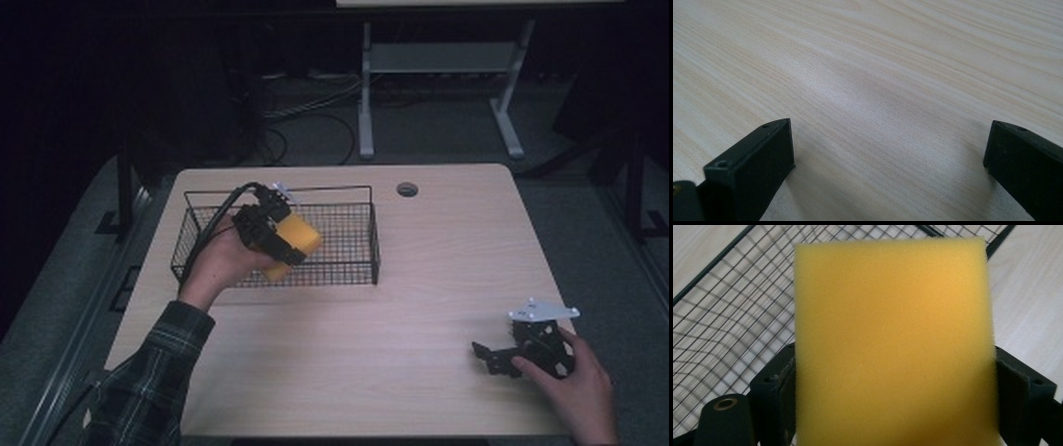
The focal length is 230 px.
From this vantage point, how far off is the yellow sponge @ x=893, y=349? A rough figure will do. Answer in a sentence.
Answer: The depth is 0.07 meters.
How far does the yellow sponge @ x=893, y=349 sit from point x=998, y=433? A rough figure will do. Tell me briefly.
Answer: Estimated: 0.05 meters.
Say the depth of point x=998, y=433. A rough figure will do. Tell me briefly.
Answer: Looks like 0.08 meters.
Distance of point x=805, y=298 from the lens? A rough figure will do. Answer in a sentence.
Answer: Point x=805, y=298 sits about 0.08 meters away.
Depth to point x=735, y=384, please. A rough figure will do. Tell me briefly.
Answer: Somewhere near 0.22 meters.
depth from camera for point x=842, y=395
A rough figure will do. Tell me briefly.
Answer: Around 0.07 meters.
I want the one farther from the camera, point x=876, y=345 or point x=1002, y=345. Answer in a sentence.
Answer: Point x=1002, y=345 is the more distant one.
